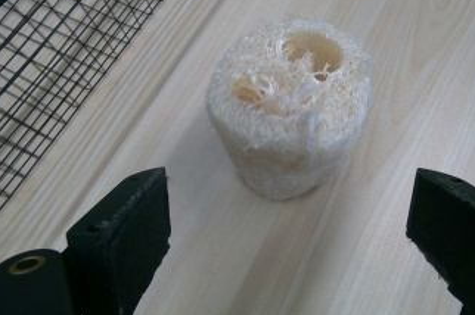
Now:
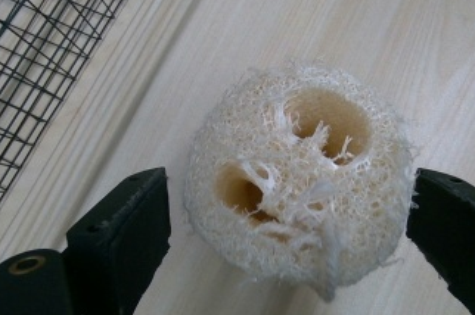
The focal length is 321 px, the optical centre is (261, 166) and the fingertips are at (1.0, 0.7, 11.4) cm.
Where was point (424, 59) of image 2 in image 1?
[401, 52]
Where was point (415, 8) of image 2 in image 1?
[393, 14]
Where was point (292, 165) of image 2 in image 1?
[286, 77]
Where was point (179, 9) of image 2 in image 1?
[204, 10]
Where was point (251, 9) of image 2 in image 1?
[261, 12]
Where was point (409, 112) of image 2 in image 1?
[388, 92]
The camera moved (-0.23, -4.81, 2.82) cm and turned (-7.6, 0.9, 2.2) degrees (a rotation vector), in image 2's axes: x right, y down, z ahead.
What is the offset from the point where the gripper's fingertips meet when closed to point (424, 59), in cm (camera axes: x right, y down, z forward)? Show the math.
Same point in image 1: (401, 52)
Lens distortion: small
With the camera's turn undone = (401, 52) rotated by (7.6, -0.9, -2.2) degrees = (398, -3)
Shift in y = -3 - 59 = -62 px
Pixels from centre = -3 - 166 = -169 px
Depth = (focal length × move down - pixels from centre × move ahead) / shift = (321 × (-4.81) - (-169) × 2.82) / (-62) = (-1544.01 - (-476.58)) / (-62) = -1067.43 / (-62) = 17.2 cm
Right of the camera = (x - centre x) × depth / focal length = (424 - 261) × 17.2 / 321 = 8.7 cm
Down from the camera = (y - centre y) × depth / focal length = (59 - 166) × 17.2 / 321 = -5.7 cm
From the fingertips = (right, down, depth) - fingertips = (8.7, -5.7, 17.2) - (1.0, 0.7, 11.4) = (7.7, -6.4, 5.8) cm
Would the fingertips close on that exact spot? no
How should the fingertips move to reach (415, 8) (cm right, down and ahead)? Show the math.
Same point in image 1: (393, 14)
Lens distortion: small
With the camera's turn undone = (393, 14) rotated by (7.6, -0.9, -2.2) degrees = (390, -46)
Shift in y = -46 - 8 = -54 px
Pixels from centre = -46 - 166 = -212 px
Depth = (focal length × move down - pixels from centre × move ahead) / shift = (321 × (-4.81) - (-212) × 2.82) / (-54) = (-1544.01 - (-597.84)) / (-54) = -946.17 / (-54) = 17.5 cm
Right of the camera = (x - centre x) × depth / focal length = (415 - 261) × 17.5 / 321 = 8.4 cm
Down from the camera = (y - centre y) × depth / focal length = (8 - 166) × 17.5 / 321 = -8.6 cm
From the fingertips = (right, down, depth) - fingertips = (8.4, -8.6, 17.5) - (1.0, 0.7, 11.4) = (7.4, -9.3, 6.1) cm
Would the fingertips close on that exact spot? no
